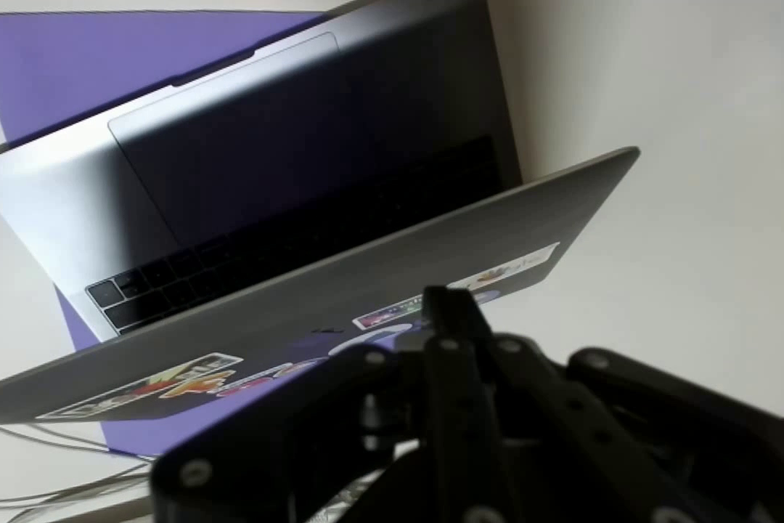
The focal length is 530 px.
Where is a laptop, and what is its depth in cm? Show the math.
Location: (192, 193)
Endpoints: (30, 251), (499, 69)
Span in the image = √((499 − 30)² + (251 − 69)²) = 503 px
Real span ≈ 30.3 cm
Distance = focal length × real span ÷ span in the image = 530 × 30.3 ÷ 503 = 31.9 cm
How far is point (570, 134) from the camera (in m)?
0.34
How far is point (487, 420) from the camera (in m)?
0.09
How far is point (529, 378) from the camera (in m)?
0.11
